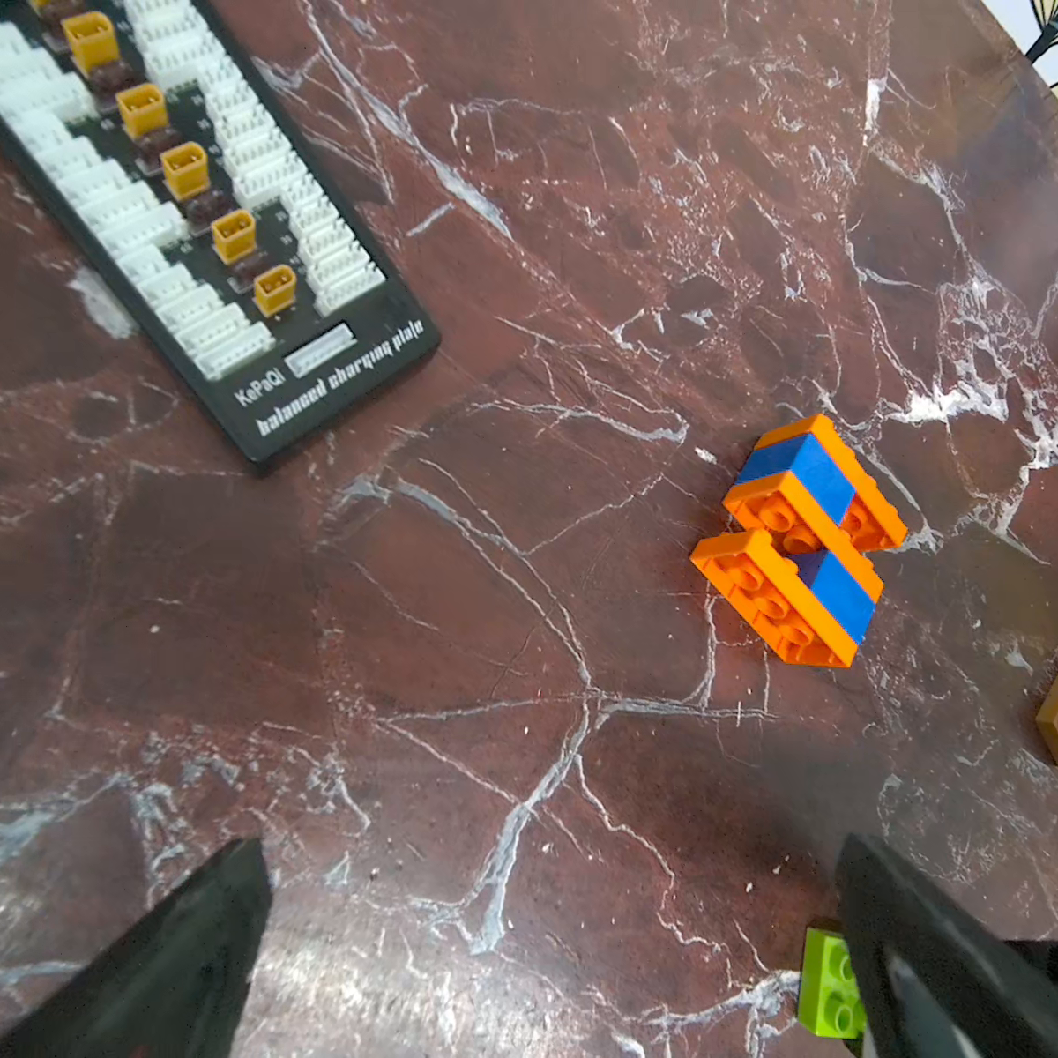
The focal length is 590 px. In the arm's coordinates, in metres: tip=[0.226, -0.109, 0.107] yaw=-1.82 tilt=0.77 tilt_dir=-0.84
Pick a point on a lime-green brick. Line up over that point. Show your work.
Lime-green brick: pixel (830, 1008)
Where the gripper would land: (396, 750)
Gap right in the image ~ 0.164 m
Gap up in the image ~ -0.100 m
Image right, in the arm's axes = (cos(yaw), sin(yaw)) = (cos(-1.82), sin(-1.82)) = (-0.247, -0.969)
Image up, in the arm's axes = (-sin(yaw), cos(yaw)) = (0.969, -0.247)
Move = gap right * image right + gap up * image up = 0.164 * (-0.247, -0.969) + (-0.100) * (0.969, -0.247) = (-0.137, -0.134) m
Target = tip + move = (0.226, -0.109) + (-0.137, -0.134) = (0.089, -0.243) m
Distance to move = sqrt((-0.137)**2 + (-0.134)**2) = 0.192 m
Lined up already (within 0.02 m)? 0.192 >= 0.02, so no
